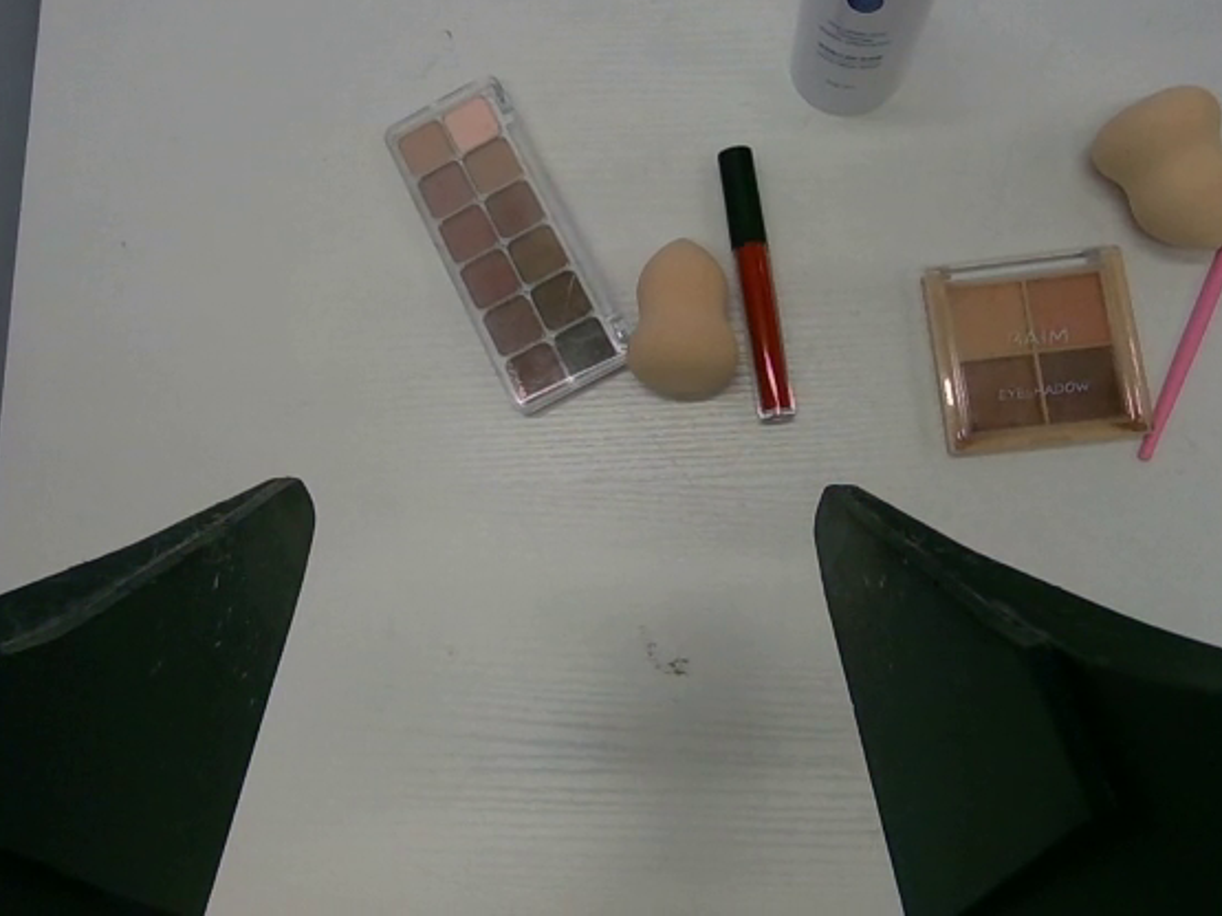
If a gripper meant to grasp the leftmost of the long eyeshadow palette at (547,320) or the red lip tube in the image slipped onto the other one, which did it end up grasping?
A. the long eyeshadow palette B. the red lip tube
B

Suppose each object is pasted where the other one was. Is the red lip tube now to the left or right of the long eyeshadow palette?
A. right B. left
B

